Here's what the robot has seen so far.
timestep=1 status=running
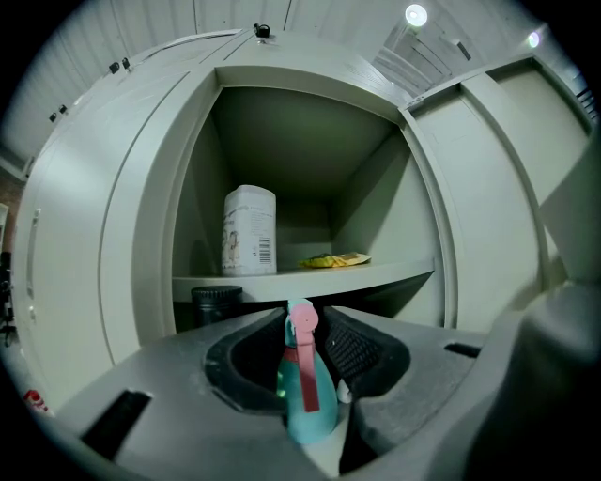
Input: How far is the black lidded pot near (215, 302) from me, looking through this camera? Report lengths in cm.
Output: 7.2 centimeters.
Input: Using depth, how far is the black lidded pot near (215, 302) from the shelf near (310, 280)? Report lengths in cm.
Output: 7.1 centimeters.
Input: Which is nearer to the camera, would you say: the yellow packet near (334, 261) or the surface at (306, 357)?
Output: The surface at (306, 357).
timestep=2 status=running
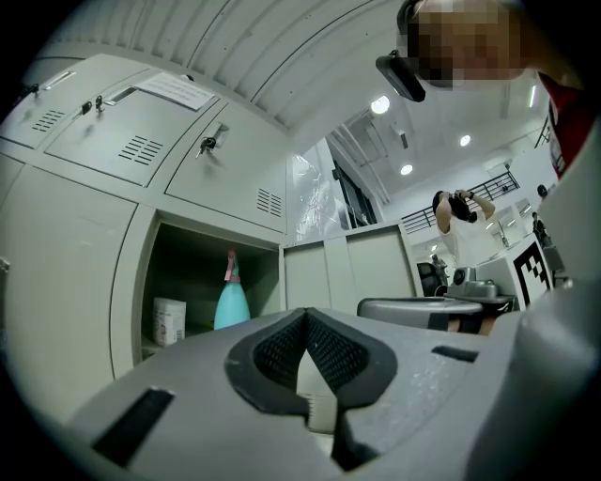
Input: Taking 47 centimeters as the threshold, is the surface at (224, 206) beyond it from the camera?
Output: No.
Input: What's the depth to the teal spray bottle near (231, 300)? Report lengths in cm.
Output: 27.8 centimeters.
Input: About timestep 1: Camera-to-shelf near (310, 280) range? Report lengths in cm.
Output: 11.4 centimeters.
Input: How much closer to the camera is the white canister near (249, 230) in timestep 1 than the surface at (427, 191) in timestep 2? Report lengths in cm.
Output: 426.0 centimeters.
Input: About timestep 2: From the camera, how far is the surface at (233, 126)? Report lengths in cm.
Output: 32.2 centimeters.
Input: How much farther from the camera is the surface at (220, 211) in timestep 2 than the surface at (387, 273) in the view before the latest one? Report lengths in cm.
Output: 10.4 centimeters.
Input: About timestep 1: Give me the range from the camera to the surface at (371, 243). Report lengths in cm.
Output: 30.5 centimeters.
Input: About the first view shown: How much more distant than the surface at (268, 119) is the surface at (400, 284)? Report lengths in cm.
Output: 3.7 centimeters.
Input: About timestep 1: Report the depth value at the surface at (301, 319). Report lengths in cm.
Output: 7.8 centimeters.
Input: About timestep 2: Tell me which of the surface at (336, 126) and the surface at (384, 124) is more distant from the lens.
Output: The surface at (384, 124).
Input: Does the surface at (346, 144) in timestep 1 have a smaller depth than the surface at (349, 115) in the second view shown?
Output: Yes.
